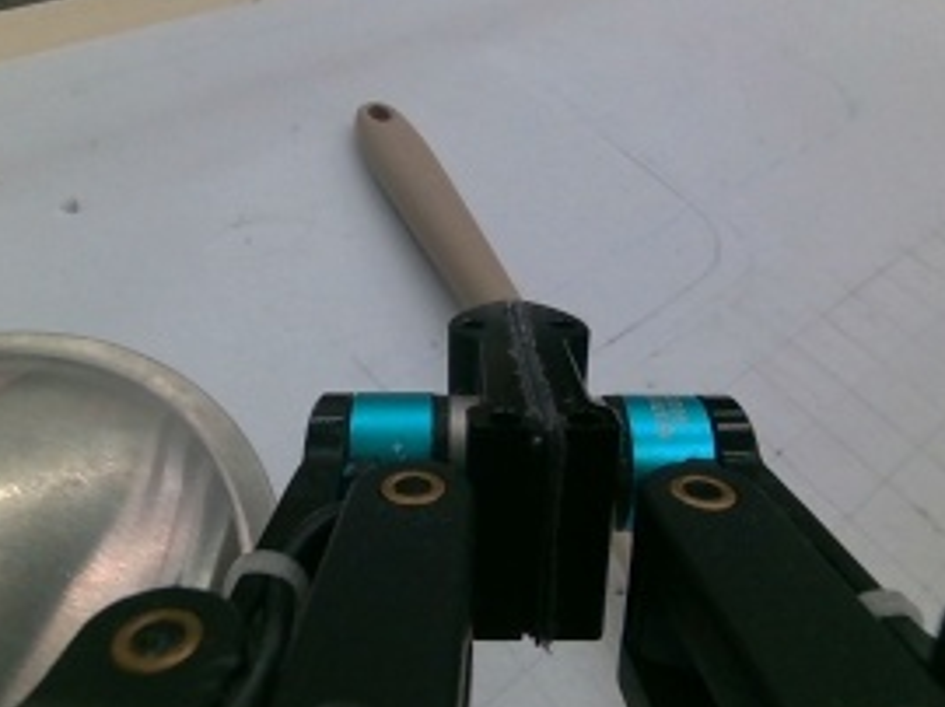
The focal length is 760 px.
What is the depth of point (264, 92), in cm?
29.7
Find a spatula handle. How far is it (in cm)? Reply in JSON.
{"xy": [432, 208], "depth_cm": 24.4}
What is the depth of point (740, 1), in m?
0.401
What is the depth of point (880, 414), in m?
0.228
